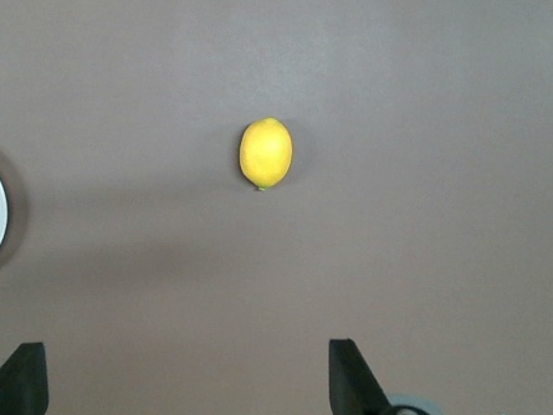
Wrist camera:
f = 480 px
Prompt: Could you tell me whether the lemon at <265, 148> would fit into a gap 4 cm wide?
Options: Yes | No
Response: No

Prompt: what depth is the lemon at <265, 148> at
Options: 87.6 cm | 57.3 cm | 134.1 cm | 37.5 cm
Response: 57.3 cm

